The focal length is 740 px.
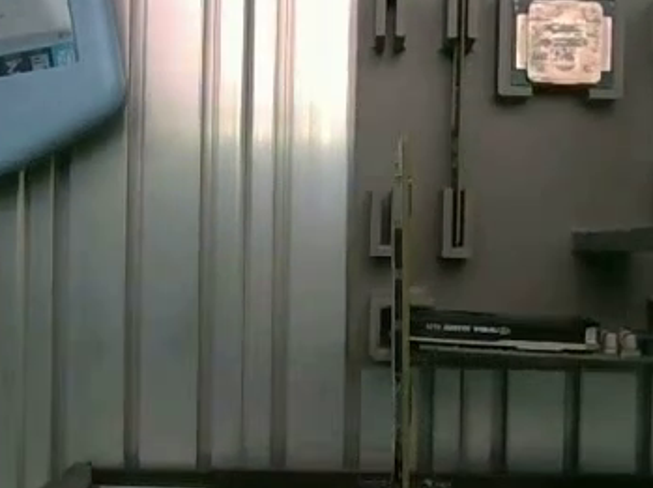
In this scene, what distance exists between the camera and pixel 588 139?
1.265 feet

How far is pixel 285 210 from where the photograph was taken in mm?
398

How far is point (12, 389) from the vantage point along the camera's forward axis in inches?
15.80

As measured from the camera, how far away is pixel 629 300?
1.257 feet

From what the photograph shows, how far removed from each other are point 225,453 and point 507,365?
0.159m

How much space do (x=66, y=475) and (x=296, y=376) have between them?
0.412 feet

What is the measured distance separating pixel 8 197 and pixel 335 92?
18.5 centimetres

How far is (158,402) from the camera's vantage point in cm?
39.8

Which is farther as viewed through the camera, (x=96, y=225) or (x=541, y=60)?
(x=96, y=225)

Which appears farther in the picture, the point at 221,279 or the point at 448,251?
the point at 221,279

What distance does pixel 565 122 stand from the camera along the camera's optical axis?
386 mm

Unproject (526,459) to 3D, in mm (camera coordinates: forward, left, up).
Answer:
(391, -108, -116)

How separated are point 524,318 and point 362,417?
118mm

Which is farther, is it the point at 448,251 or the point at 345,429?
the point at 345,429

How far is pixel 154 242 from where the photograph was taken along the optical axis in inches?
15.75

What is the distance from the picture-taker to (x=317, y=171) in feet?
1.305

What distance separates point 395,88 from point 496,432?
7.58 inches

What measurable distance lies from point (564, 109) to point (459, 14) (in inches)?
2.99

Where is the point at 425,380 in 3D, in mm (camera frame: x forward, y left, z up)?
(395, -54, -74)

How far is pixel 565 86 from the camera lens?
1.236 ft

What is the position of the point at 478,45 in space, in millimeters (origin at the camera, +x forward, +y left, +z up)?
(387, -80, 105)
